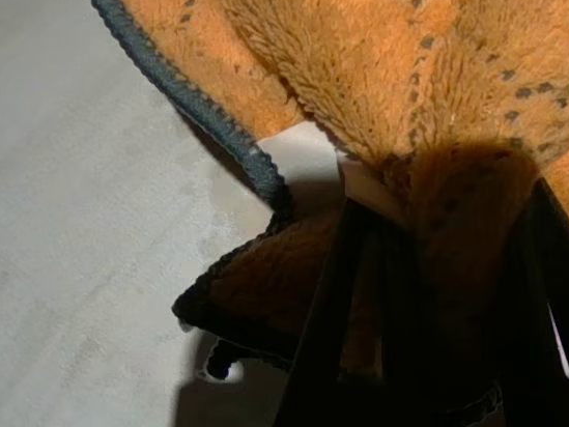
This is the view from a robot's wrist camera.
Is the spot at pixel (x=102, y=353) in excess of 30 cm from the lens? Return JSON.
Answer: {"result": false}
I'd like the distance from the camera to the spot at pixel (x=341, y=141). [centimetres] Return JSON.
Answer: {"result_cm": 12.1}
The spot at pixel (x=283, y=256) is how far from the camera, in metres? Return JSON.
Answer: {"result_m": 0.126}
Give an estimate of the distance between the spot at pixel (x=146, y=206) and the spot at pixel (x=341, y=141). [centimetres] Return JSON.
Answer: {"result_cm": 9.1}
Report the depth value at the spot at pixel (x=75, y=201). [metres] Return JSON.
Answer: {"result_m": 0.201}
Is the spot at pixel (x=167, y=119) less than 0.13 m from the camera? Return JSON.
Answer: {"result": false}
